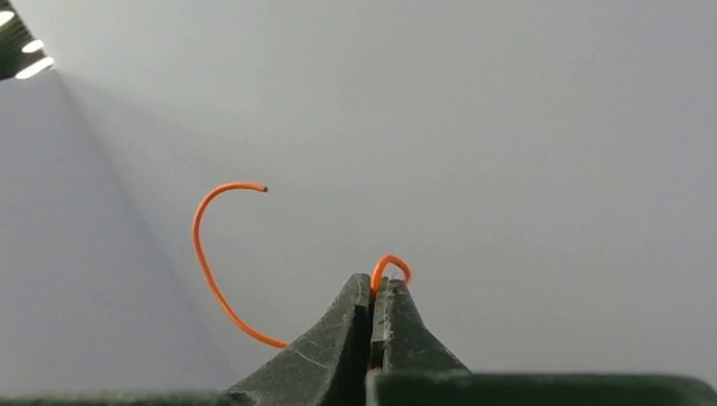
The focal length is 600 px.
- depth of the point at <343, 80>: 761 millimeters
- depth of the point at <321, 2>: 727 millimeters
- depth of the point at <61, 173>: 951 millimeters
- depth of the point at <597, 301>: 727 millimeters
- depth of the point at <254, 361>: 1071 millimeters
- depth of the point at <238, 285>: 1012 millimeters
